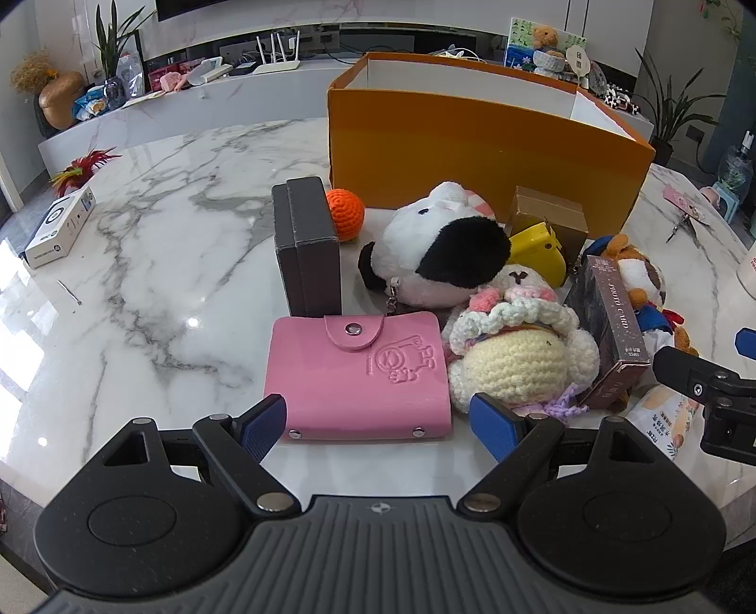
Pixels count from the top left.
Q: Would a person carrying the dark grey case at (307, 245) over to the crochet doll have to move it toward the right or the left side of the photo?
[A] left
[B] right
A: B
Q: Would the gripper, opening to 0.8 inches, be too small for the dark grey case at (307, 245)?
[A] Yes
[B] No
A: A
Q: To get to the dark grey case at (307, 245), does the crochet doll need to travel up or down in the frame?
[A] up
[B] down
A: A
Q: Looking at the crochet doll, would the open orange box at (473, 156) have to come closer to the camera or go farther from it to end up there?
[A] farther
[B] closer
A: B
